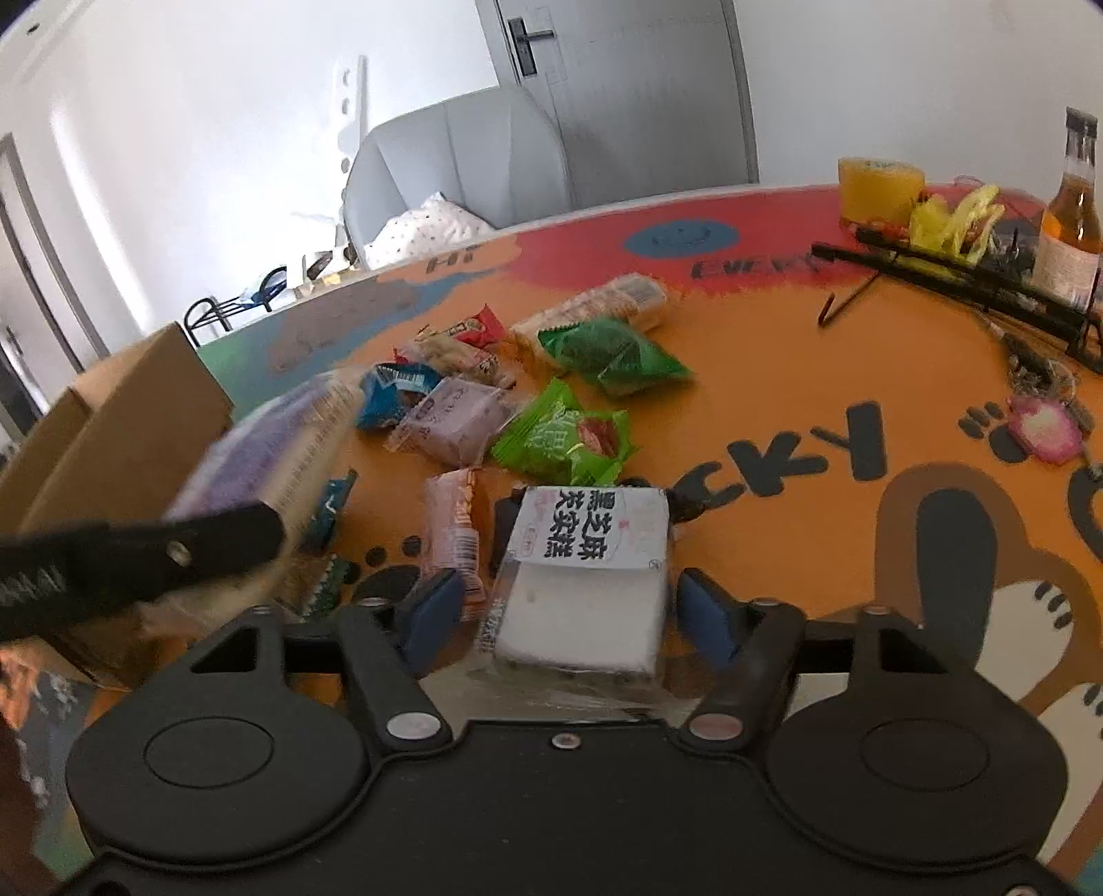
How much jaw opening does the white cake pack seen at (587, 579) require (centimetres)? Something like 5.3 cm.
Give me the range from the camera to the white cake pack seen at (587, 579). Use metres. I'd say 0.152 m.
